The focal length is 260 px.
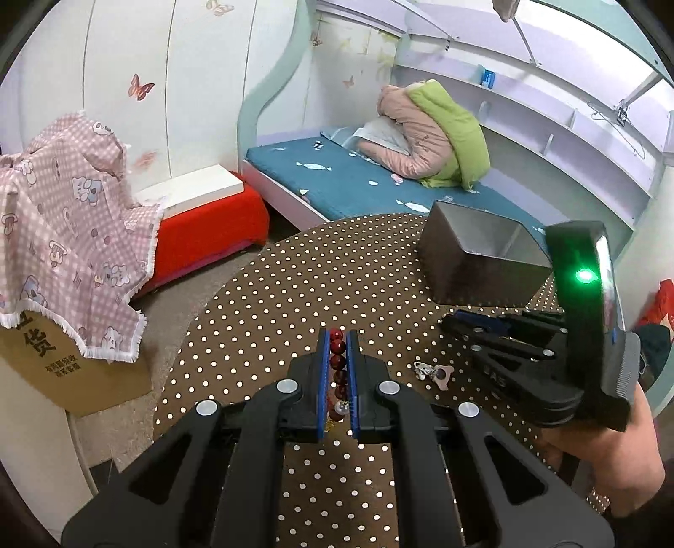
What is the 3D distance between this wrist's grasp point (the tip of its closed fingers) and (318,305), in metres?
0.097

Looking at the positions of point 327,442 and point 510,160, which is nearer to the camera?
point 327,442

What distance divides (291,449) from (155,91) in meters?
1.292

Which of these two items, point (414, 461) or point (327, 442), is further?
point (327, 442)

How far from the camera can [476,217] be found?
0.912ft

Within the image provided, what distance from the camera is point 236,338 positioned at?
0.620ft

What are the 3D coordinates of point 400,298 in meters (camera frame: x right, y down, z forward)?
(0.061, 0.026, 0.246)

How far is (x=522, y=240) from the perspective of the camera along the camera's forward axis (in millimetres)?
273

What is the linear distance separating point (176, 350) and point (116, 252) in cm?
43.8

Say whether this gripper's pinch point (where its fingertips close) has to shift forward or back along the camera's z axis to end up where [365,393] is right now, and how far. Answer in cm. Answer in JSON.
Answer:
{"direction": "back", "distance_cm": 5.9}

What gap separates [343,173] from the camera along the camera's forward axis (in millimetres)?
1129

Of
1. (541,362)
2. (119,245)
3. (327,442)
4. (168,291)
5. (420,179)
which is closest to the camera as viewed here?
(541,362)

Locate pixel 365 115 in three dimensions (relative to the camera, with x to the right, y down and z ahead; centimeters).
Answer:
(20.1, -111.4, 159.6)

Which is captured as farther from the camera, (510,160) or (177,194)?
(510,160)

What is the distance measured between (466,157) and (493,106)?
530 millimetres

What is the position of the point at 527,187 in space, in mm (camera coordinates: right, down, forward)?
(1171, -520, 1214)

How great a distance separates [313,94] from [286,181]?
708 millimetres

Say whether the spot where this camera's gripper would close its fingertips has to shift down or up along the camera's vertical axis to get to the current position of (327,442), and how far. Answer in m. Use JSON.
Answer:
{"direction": "down", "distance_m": 0.076}

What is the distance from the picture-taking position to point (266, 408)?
0.062 m

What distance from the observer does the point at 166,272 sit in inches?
36.72

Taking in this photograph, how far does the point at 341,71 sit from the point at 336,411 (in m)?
1.721

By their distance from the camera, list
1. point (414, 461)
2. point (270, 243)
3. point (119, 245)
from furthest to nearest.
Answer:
point (270, 243)
point (119, 245)
point (414, 461)

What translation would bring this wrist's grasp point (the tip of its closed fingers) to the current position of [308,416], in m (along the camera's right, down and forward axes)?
(-0.008, 0.005, -0.068)

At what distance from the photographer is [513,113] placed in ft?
3.418

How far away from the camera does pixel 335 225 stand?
31.8 centimetres

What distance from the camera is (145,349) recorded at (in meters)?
0.789

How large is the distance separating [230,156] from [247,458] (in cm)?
142.6
